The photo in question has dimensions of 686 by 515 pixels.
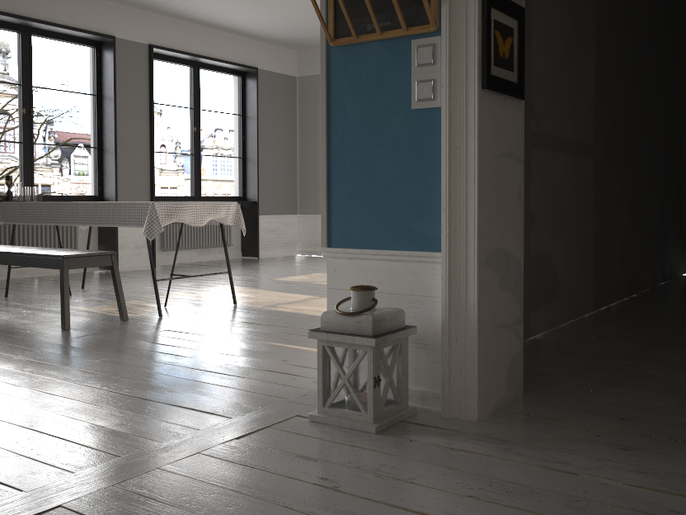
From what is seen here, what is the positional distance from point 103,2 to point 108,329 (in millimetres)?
4883

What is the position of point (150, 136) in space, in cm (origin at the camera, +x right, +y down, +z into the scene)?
(-225, -142, 860)

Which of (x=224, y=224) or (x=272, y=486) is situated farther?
(x=224, y=224)

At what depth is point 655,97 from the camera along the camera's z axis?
6412 millimetres

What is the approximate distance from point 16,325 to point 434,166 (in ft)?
10.8

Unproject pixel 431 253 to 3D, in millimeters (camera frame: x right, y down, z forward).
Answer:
(326, -14, 2669)

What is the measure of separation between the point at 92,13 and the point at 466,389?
6903 mm

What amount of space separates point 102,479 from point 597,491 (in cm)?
137

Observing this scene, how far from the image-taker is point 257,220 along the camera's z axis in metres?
10.1

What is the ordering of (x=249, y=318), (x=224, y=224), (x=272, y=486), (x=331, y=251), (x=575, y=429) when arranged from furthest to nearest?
(x=224, y=224) > (x=249, y=318) > (x=331, y=251) > (x=575, y=429) > (x=272, y=486)

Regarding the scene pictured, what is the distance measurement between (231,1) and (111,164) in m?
2.25

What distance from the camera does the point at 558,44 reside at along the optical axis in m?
4.37

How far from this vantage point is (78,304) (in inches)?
224

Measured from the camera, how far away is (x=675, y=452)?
2.25 meters

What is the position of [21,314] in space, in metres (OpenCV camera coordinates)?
(-2.24, 0.40, 5.21)

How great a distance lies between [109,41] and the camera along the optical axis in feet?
26.7

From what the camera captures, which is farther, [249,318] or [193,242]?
[193,242]

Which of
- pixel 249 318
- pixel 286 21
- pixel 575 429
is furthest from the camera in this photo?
pixel 286 21

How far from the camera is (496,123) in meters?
2.65

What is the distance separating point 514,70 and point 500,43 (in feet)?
0.48

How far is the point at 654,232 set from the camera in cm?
650

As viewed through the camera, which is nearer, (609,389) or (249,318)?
(609,389)

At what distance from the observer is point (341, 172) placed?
292cm
